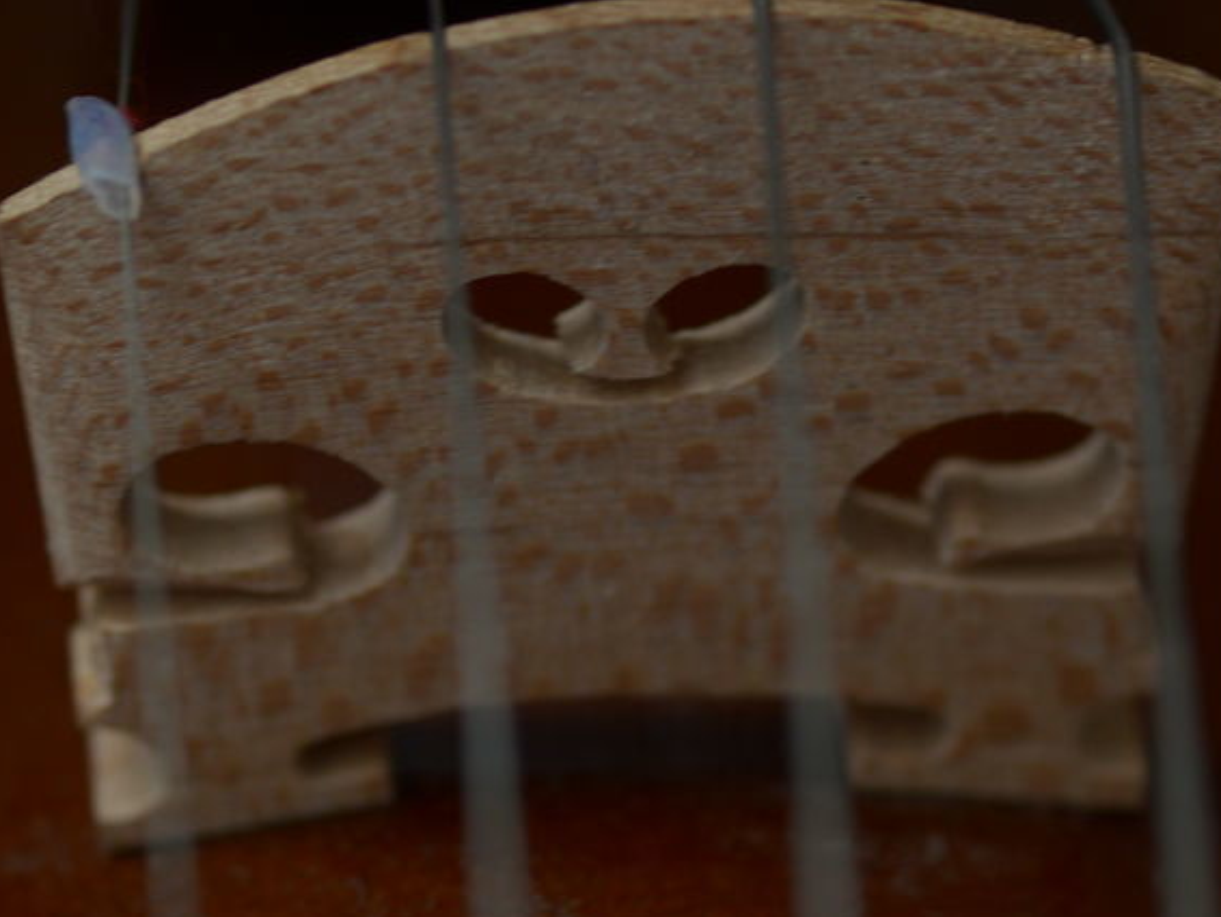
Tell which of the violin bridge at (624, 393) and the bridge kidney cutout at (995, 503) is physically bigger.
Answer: the violin bridge
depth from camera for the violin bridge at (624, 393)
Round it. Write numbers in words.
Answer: eight inches
